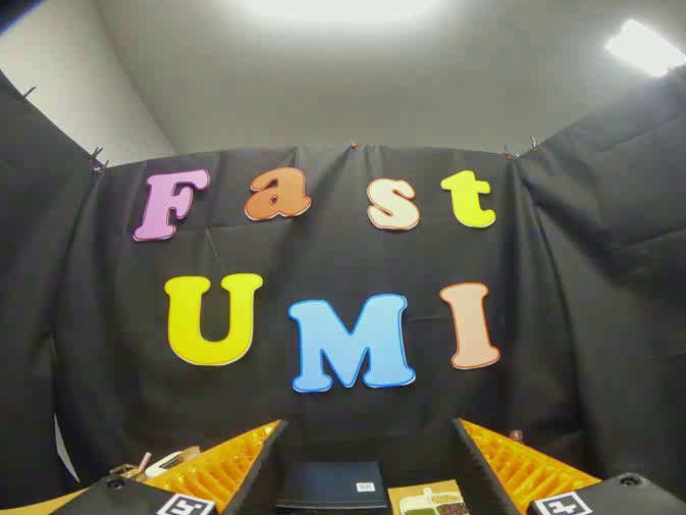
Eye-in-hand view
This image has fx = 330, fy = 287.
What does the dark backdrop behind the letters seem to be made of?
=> Black cloth
what's the real distance the spot at pixel (490,153) to the small white divided dish at (434,507)
Roughly is fine. Spell it out.
=> one thousand five hundred fourteen millimetres
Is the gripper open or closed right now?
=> The gripper is open, with a wide gap between its fingers.
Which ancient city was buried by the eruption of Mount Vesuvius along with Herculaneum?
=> Pompeii
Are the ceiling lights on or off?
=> The ceiling lights are on.
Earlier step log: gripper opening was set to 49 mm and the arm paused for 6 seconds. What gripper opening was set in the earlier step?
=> 49 mm
how about the spot at pixel (238,288), is it farther than 490 millimetres from the camera
=> yes
